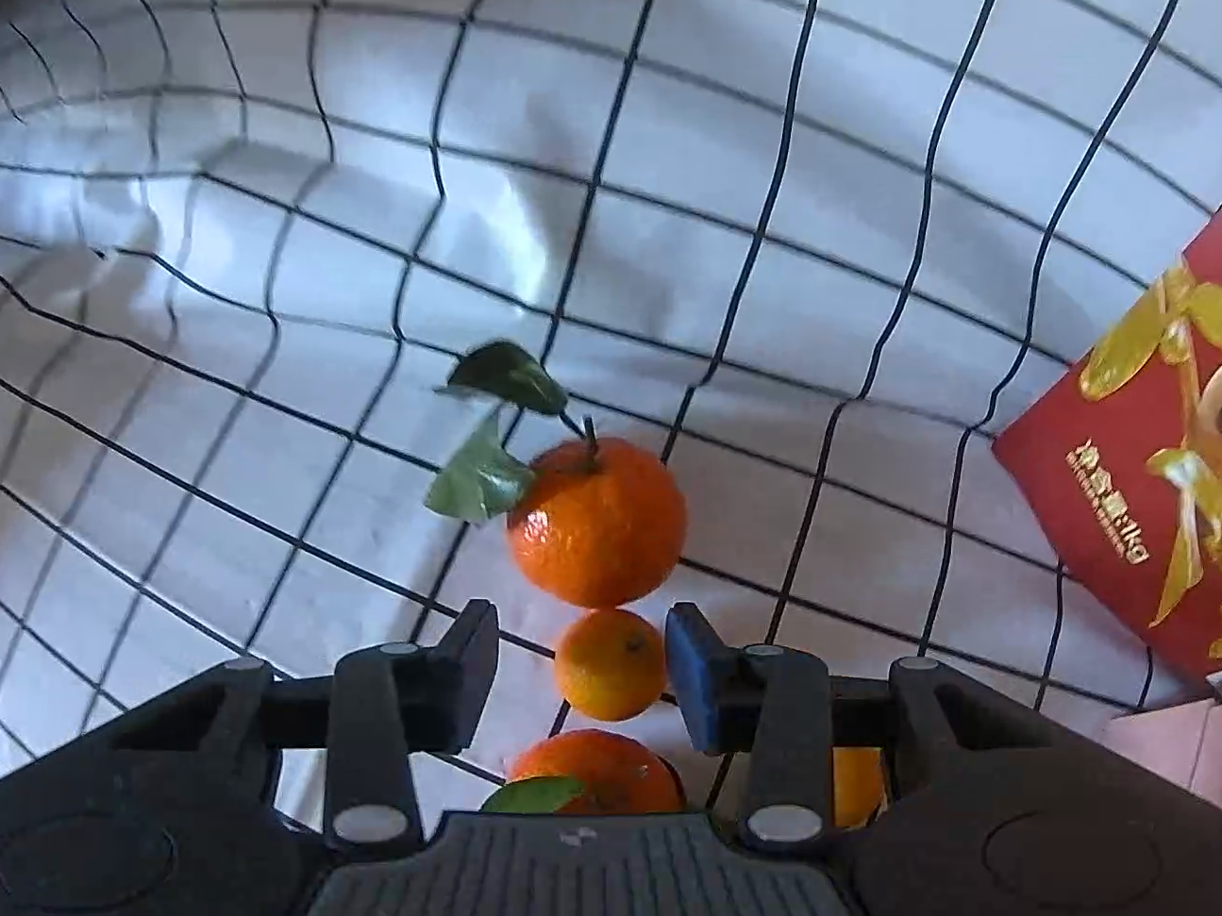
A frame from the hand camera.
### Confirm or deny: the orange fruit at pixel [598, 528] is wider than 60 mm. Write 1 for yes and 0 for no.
0

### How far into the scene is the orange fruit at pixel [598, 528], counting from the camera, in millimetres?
around 167 mm

